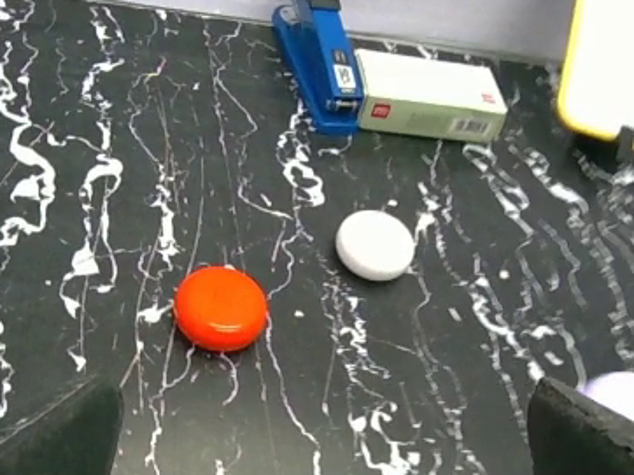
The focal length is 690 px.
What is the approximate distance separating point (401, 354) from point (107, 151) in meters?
0.22

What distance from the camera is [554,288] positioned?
0.47 m

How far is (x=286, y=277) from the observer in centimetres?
41.0

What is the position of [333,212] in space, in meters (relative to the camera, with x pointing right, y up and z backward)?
(0.011, 0.015, -0.457)

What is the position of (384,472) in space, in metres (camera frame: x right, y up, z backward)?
(0.035, -0.120, -0.342)

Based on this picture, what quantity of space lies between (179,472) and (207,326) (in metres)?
0.07

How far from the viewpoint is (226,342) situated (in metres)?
0.35

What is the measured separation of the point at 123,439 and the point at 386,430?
0.443 feet

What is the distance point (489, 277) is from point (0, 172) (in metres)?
0.31

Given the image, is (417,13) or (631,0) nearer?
(631,0)

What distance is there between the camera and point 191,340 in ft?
1.16

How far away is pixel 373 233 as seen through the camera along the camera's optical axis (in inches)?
16.87

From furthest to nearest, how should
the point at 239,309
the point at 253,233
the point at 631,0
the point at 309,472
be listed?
the point at 631,0 > the point at 253,233 > the point at 239,309 > the point at 309,472

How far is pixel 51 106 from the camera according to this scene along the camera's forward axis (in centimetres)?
45.1

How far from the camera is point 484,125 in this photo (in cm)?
53.4

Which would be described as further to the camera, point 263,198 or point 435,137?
point 435,137

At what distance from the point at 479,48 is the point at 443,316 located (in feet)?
1.13

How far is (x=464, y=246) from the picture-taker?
0.47m

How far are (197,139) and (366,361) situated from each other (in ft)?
0.63

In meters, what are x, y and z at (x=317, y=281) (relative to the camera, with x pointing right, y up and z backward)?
(0.001, -0.027, -0.414)

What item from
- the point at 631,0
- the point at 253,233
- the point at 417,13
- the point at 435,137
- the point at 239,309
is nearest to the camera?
the point at 239,309

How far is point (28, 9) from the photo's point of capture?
50.9 cm

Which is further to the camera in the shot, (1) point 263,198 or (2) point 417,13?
(2) point 417,13
